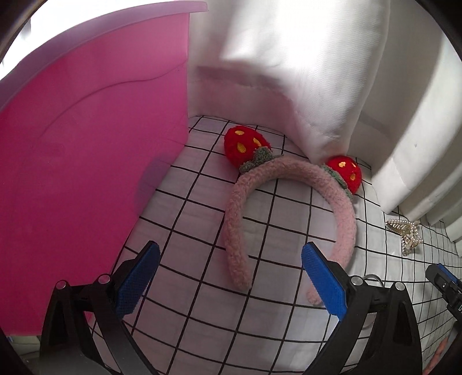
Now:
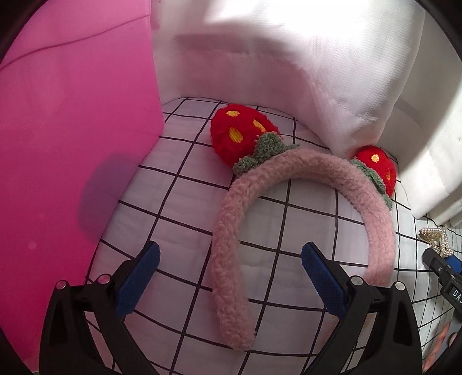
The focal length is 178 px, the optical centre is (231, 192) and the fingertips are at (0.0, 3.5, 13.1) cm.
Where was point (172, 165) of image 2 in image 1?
[195, 166]
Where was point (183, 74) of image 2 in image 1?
[201, 97]
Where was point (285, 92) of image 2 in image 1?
[277, 116]
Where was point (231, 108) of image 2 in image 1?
[238, 129]
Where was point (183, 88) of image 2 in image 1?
[200, 108]
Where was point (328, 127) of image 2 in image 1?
[305, 142]
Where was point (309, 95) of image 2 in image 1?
[293, 120]
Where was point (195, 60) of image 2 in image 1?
[211, 87]
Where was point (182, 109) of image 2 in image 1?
[200, 125]
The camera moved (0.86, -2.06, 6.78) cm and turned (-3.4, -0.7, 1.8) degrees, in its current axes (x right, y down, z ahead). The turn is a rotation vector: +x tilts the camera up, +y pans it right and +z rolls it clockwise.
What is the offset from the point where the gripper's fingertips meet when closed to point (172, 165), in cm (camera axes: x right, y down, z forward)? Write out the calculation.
In image 1: (195, 166)
Lens distortion: small
With the camera's turn undone = (195, 166) rotated by (3.4, 0.7, -1.8) degrees = (196, 156)
Disparity in x = 196 - 172 = 24 px
Pixels from centre = 196 - 231 = -35 px
Depth = (focal length * move right - pixels from centre * move ahead) / disparity = (178 * 0.86 - (-35) * 6.78) / 24 = (153.08 - (-237.3)) / 24 = 390.38 / 24 = 16.3 cm
Right of the camera: about -5.7 cm
Down from the camera: about -2.6 cm
From the fingertips = (right, down, depth) - fingertips = (-5.7, -2.6, 16.3) - (0.0, 3.5, 13.1) = (-5.7, -6.1, 3.2) cm
Would the fingertips close on that exact spot? no
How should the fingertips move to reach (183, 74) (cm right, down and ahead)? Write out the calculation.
In image 1: (201, 97)
Lens distortion: too large to triangulate
Depth: about 17.8 cm
Right of the camera: about -5.9 cm
Down from the camera: about -14.6 cm
From the fingertips = (right, down, depth) - fingertips = (-5.9, -14.6, 17.8) - (0.0, 3.5, 13.1) = (-5.9, -18.1, 4.7) cm
Would the fingertips close on that exact spot? no
